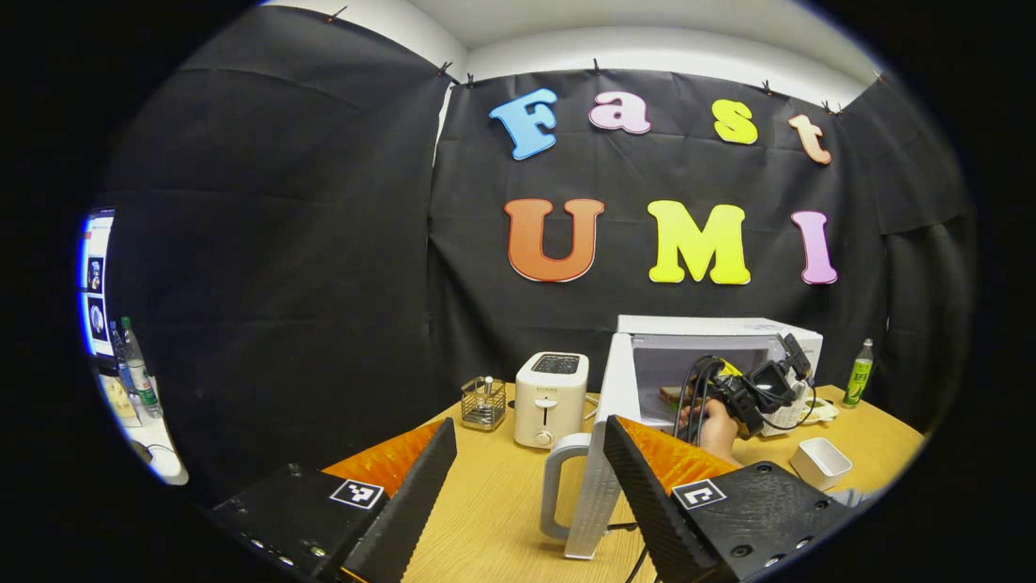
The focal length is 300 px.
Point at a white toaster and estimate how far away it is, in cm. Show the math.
Pixel: (552, 376)
Opposite edges: (516, 396), (583, 403)
Span in the image = √((583 − 516)² + (403 − 396)²) = 67 px
Real span ≈ 10.8 cm
Depth = focal length × real span ÷ span in the image = 300 × 10.8 ÷ 67 = 48.4 cm
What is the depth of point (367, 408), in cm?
70.3
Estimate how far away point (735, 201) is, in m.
0.773
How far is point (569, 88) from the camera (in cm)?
88.4
